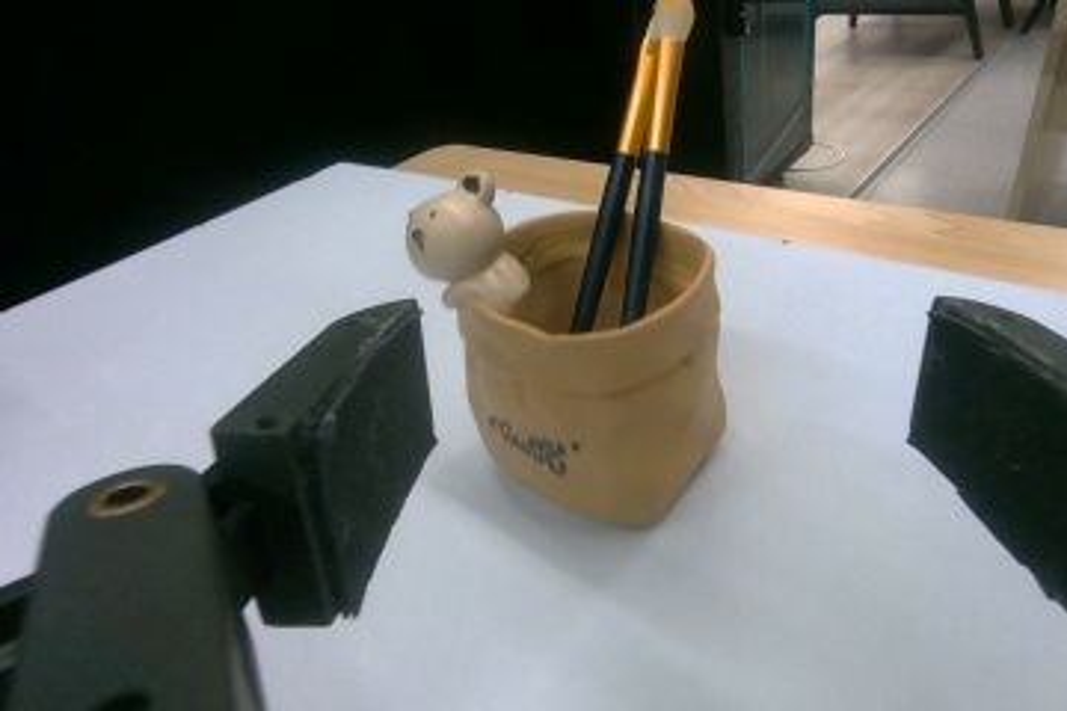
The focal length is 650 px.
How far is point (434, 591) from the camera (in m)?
0.20
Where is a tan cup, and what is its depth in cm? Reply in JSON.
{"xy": [594, 404], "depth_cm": 17.0}
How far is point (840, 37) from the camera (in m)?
3.30
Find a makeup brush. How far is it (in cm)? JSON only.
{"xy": [609, 220], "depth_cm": 20.0}
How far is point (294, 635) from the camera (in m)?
0.19
